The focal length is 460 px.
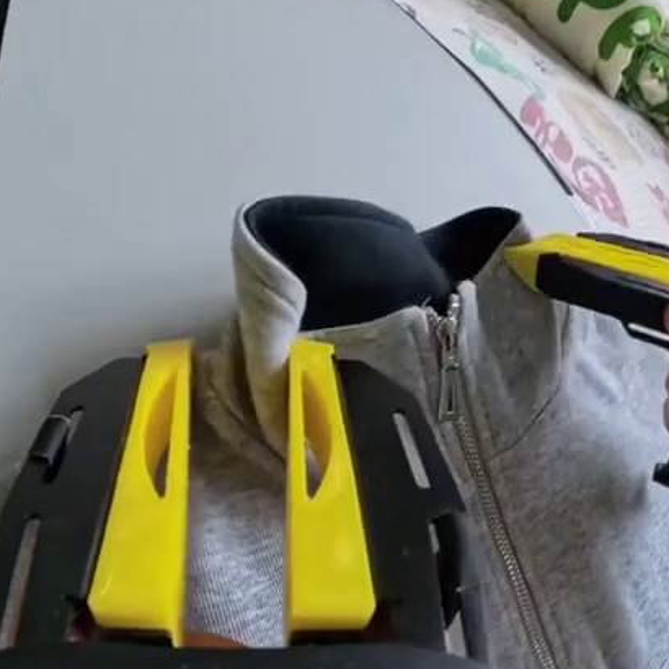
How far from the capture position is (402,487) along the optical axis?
0.083 meters

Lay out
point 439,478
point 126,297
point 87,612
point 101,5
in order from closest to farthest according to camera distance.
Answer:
1. point 87,612
2. point 439,478
3. point 126,297
4. point 101,5

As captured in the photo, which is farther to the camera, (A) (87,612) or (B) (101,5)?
(B) (101,5)

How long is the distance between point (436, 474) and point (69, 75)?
0.308 m

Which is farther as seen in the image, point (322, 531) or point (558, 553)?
point (558, 553)

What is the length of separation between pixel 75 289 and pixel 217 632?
0.482 ft

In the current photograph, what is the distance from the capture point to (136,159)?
0.719 feet

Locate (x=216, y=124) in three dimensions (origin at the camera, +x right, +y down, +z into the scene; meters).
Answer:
(-0.068, -0.128, 0.255)

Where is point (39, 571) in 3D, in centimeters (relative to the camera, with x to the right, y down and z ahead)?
(-4.5, 3.8, 5.6)

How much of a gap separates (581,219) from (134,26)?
40.5 centimetres

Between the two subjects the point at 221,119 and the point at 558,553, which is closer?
the point at 558,553

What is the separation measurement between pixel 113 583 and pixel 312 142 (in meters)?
0.273

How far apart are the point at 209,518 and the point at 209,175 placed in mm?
175

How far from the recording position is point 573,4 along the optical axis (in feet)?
2.317

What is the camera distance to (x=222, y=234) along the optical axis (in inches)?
8.47

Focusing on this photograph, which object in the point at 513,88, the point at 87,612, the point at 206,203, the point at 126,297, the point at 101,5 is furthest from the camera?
the point at 513,88

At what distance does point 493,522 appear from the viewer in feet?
0.649

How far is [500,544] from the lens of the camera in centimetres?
19.5

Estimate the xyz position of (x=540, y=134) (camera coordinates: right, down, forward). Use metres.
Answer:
(0.237, -0.216, 0.463)

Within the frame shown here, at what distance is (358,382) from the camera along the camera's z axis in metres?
0.107

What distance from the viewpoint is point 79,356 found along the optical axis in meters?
0.160

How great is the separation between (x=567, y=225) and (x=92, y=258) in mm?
347

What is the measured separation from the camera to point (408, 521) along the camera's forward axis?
77 mm
